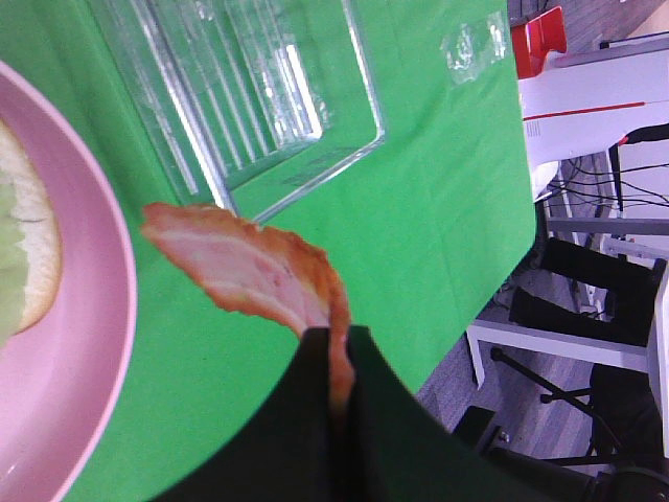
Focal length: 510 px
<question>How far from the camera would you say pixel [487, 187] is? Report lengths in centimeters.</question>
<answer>Estimated at 53.8 centimeters.</answer>
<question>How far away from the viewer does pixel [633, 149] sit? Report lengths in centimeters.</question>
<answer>I'd say 262.6 centimeters.</answer>
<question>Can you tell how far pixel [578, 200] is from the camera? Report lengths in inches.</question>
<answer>Pixel [578, 200] sits about 99.4 inches away.</answer>
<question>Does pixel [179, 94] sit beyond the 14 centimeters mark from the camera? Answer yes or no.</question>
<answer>Yes</answer>
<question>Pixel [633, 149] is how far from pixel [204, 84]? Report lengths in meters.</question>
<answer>About 2.851 meters, straight-line.</answer>
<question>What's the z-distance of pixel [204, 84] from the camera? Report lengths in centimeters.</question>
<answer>Close to 27.9 centimeters.</answer>
